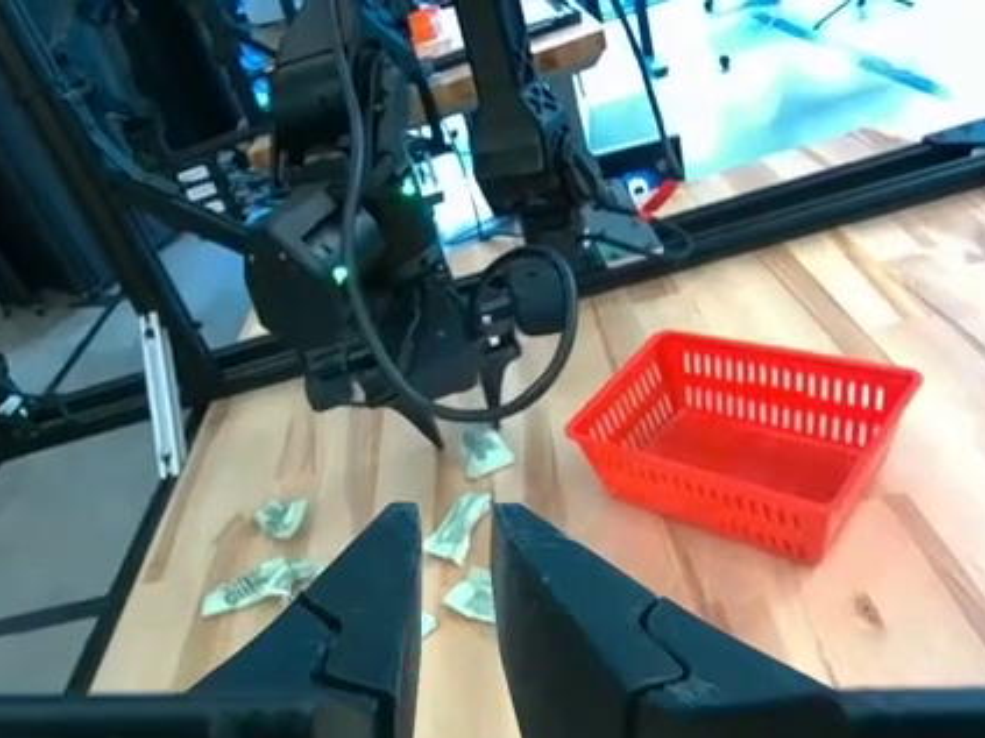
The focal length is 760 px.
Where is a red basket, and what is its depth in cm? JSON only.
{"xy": [732, 434], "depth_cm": 47.1}
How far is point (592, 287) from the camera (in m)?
0.668
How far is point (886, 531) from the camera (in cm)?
38.3
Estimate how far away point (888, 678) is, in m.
0.326
